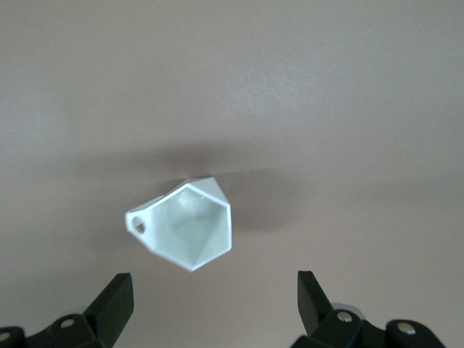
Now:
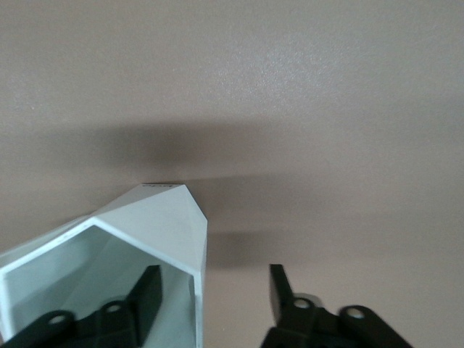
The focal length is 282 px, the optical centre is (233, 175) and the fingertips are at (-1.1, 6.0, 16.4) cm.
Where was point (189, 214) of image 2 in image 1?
[220, 189]
